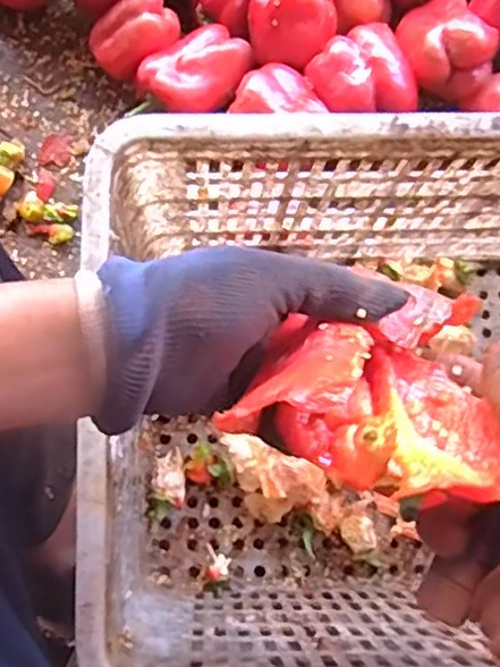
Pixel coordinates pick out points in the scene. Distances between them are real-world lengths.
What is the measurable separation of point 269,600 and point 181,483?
127 mm

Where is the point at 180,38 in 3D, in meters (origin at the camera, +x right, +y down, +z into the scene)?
(-0.070, -0.300, 0.702)

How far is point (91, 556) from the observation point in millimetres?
397

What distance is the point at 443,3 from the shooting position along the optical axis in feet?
2.28

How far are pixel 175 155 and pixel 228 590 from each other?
39.8cm

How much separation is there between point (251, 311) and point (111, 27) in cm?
50.1

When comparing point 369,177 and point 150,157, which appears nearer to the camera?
point 150,157

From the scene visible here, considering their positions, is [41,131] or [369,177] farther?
[41,131]

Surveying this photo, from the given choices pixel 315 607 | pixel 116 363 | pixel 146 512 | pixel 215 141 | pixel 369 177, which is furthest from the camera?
pixel 146 512

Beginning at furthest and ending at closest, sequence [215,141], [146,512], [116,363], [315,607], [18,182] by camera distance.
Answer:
[18,182]
[146,512]
[315,607]
[215,141]
[116,363]

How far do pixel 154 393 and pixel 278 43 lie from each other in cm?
48.5

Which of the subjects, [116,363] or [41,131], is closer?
[116,363]

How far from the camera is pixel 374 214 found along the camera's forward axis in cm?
59.2

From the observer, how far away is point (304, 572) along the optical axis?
665mm

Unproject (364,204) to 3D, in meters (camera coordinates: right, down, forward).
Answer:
(0.093, -0.105, 0.578)

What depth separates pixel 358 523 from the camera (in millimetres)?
645

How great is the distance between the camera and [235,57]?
68.7 cm

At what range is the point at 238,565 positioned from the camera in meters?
0.67

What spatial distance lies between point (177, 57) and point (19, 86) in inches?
7.82

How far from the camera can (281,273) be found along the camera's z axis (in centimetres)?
31.9

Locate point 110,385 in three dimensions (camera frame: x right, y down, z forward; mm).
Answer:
(-61, 22, 302)

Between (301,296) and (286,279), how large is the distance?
0.01 m

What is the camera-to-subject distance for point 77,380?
0.30 m
